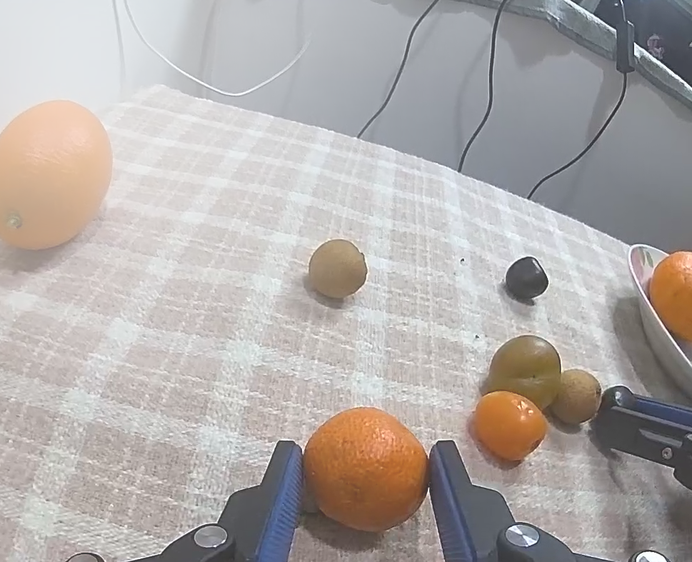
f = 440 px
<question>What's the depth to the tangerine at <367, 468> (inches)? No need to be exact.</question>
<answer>4 inches</answer>
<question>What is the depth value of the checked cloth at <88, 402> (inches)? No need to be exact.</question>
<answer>5 inches</answer>
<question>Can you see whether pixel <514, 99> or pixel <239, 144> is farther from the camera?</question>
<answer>pixel <514, 99></answer>
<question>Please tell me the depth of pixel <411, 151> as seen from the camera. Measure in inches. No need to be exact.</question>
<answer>21 inches</answer>
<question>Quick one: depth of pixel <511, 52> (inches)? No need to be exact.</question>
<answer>17 inches</answer>
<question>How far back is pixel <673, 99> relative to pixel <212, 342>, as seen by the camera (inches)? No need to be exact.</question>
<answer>10 inches</answer>
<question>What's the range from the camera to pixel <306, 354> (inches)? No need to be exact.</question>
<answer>6 inches</answer>
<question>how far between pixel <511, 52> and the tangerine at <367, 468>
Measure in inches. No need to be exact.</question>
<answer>19 inches</answer>
